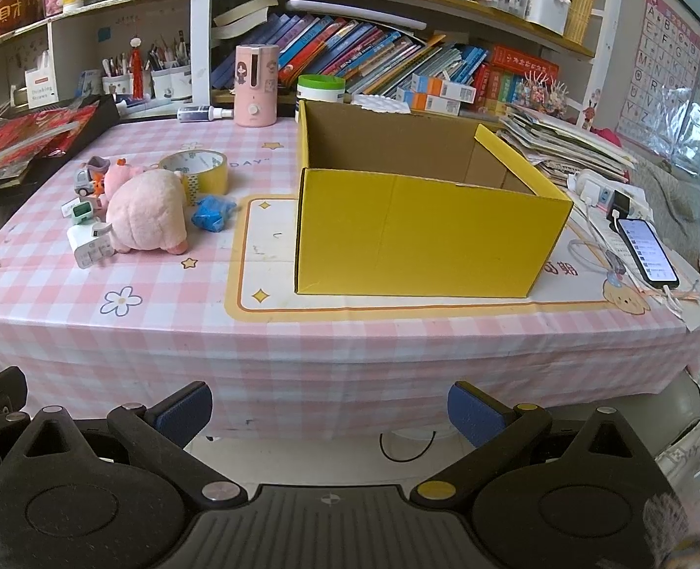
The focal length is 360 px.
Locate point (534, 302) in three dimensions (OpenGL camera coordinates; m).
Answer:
(0.199, -0.017, -0.361)

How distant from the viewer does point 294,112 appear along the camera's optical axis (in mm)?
718

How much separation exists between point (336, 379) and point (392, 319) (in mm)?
76

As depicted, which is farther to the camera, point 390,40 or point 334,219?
point 390,40

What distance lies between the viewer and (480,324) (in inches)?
12.78

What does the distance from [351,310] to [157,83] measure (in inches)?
33.64

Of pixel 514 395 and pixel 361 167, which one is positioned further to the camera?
pixel 361 167

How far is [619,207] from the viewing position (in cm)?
54.6

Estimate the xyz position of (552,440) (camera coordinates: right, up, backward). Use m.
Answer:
(0.052, -0.039, -0.077)

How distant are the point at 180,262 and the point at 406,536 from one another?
0.338m

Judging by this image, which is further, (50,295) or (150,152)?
(150,152)

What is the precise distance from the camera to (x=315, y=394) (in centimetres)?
33.8

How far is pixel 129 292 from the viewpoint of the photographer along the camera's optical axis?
29.0 cm

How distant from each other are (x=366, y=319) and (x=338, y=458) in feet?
2.508

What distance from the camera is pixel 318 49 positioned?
696 mm

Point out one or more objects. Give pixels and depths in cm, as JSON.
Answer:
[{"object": "yellow box", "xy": [420, 236], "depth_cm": 29.2}]

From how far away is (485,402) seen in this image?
106mm

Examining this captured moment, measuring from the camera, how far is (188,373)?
300 mm
